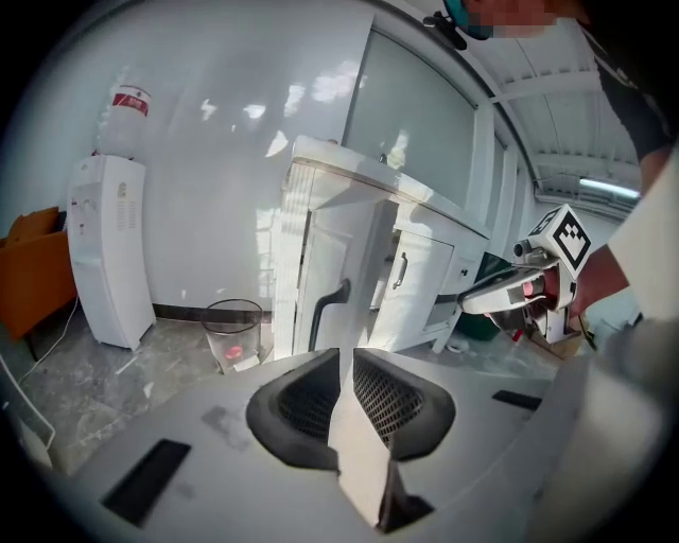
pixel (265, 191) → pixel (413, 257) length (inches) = 28
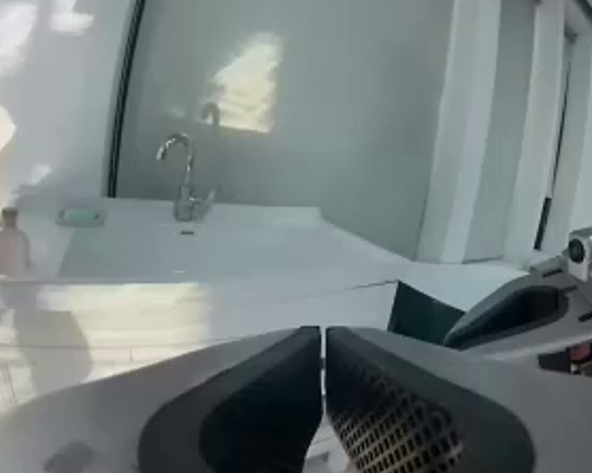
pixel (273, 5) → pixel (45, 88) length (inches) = 33
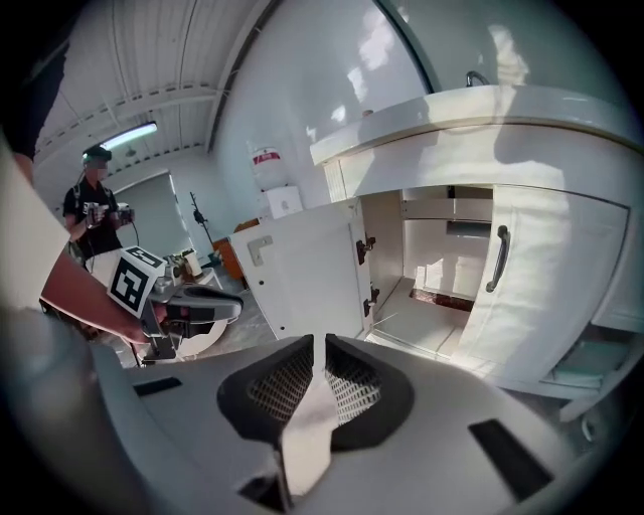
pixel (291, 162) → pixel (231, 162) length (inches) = 66
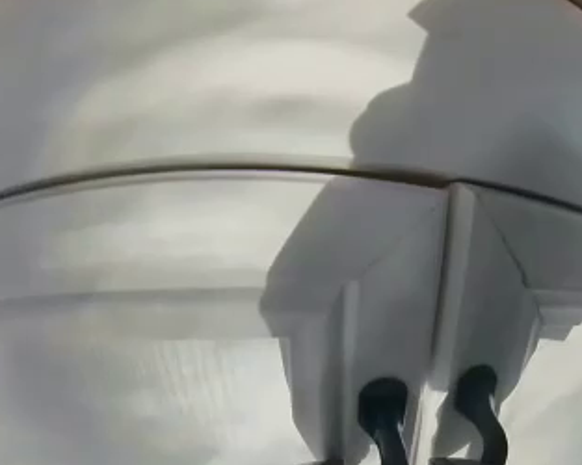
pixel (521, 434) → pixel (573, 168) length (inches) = 5
